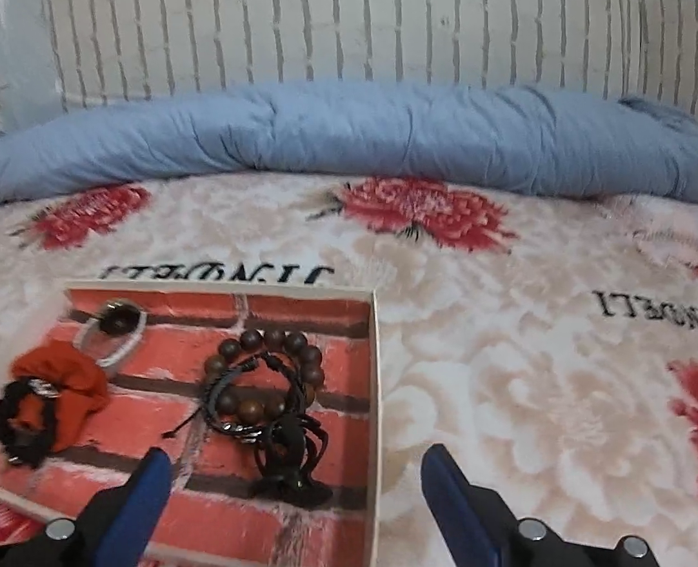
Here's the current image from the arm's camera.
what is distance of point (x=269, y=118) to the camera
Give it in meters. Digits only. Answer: 0.688
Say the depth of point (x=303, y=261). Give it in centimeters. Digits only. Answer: 43.8
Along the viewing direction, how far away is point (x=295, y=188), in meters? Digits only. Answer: 0.646
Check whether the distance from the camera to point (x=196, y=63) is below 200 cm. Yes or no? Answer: Yes
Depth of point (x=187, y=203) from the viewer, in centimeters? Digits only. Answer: 59.3
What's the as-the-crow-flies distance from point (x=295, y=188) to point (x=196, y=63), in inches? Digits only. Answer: 26.3
